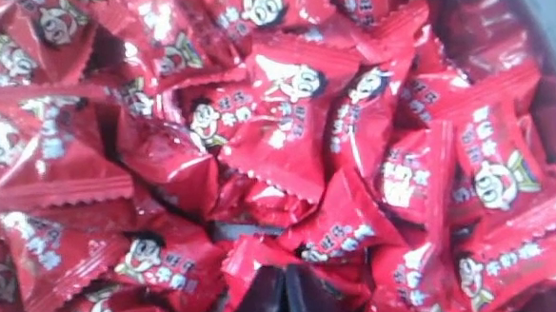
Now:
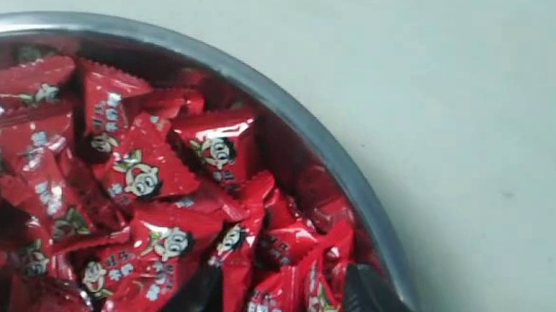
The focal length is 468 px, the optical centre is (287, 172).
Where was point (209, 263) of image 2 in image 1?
[340, 112]
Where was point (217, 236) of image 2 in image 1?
[350, 81]
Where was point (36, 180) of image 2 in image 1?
[138, 1]
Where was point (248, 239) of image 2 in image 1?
[392, 84]
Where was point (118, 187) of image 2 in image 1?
[234, 13]
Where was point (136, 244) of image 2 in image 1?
[256, 84]
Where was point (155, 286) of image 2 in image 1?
[280, 132]
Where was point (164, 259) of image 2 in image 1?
[293, 99]
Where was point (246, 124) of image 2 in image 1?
out of view
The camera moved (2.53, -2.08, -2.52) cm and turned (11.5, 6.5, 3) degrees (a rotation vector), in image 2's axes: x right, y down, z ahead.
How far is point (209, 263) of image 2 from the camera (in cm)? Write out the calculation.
In image 1: (340, 112)
Lens distortion: small
Without the rotation = (340, 112) rotated by (-11.5, -6.5, -3) degrees = (286, 205)
Disparity in x = 286 - 209 = 77 px
Pixels from centre = 286 - 287 = -1 px
Depth = (focal length * move right - pixels from centre * move ahead) / disparity = (468 * 2.53 - (-1) * (-2.52)) / 77 = (1184.04 - 2.52) / 77 = 1181.52 / 77 = 15.3 cm
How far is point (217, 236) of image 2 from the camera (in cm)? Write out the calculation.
In image 1: (350, 81)
Lens distortion: small
Without the rotation = (350, 81) rotated by (-11.5, -6.5, -3) degrees = (293, 175)
Disparity in x = 293 - 217 = 76 px
Pixels from centre = 293 - 287 = 6 px
Depth = (focal length * move right - pixels from centre * move ahead) / disparity = (468 * 2.53 - 6 * (-2.52)) / 76 = (1184.04 - (-15.12)) / 76 = 1199.16 / 76 = 15.8 cm
